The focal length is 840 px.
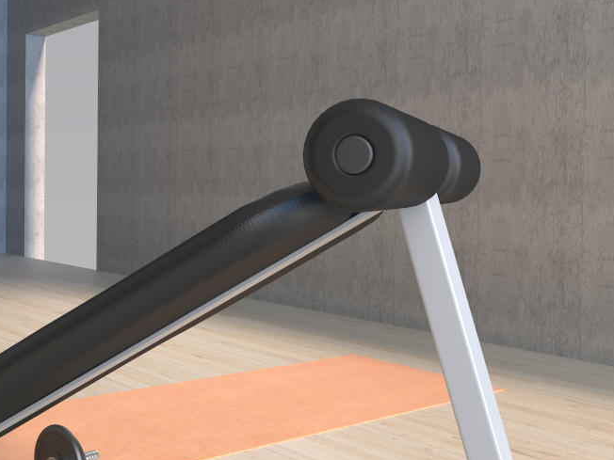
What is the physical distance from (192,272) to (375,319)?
11.9ft

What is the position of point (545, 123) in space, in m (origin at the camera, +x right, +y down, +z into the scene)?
(0.99, -0.44, 3.51)

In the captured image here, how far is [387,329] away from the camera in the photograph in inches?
160

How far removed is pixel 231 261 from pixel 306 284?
399 cm

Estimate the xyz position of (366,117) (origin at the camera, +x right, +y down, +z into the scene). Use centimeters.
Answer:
(4, -8, 59)

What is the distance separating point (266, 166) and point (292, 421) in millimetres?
2642

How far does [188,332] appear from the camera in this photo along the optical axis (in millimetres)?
3857

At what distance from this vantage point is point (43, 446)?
178 cm

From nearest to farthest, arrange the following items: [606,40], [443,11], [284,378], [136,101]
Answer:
[284,378]
[606,40]
[443,11]
[136,101]

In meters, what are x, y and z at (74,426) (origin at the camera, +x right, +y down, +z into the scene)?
(-0.65, 0.55, 2.33)

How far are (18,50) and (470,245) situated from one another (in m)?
5.43

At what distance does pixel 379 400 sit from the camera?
2.71 meters

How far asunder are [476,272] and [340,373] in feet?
3.36

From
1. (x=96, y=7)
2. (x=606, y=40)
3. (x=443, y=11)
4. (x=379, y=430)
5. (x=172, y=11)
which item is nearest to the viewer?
(x=379, y=430)

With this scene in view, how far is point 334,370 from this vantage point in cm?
313

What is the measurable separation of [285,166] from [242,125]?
488 mm

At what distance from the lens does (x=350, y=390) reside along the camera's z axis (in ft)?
9.25

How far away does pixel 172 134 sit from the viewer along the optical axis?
5.66 m

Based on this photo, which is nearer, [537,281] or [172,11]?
[537,281]

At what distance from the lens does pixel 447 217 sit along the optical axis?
3907 mm

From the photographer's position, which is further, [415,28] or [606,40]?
[415,28]

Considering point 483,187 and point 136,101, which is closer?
point 483,187

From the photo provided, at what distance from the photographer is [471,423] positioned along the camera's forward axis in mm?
764
